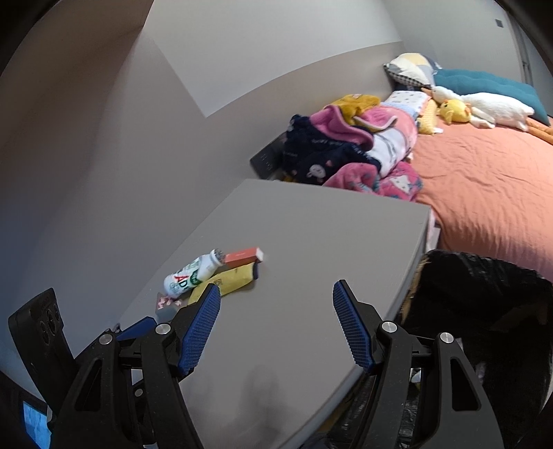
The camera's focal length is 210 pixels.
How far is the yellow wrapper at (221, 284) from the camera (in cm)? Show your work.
Actual span ~ 3.5 cm
Edges: (217, 273), (225, 294)
Span in pixels = sqrt((225 - 217)**2 + (294 - 273)**2) = 22 px
Distance = focal length * actual span / span in pixels = 210 * 3.5 / 22 = 33.4 cm
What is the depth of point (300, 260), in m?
0.315
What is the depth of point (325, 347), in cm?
21.0
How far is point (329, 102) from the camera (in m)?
0.764
